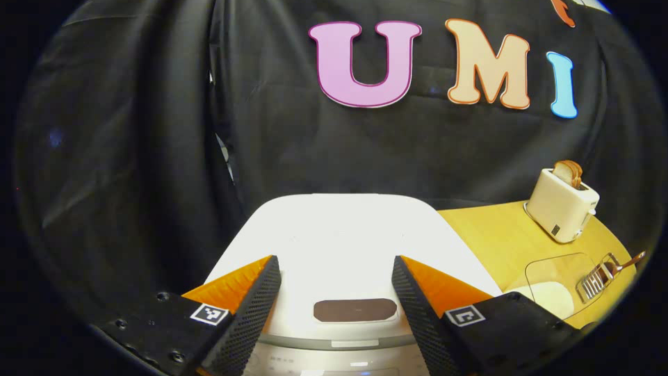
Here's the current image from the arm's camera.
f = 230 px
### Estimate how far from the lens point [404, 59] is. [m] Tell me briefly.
Roughly 0.47 metres.

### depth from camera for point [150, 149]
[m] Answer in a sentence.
That's 0.37 metres.

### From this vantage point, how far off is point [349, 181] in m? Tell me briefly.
Roughly 0.67 metres from the viewpoint.

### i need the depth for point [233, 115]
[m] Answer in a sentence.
It's about 0.53 metres away.

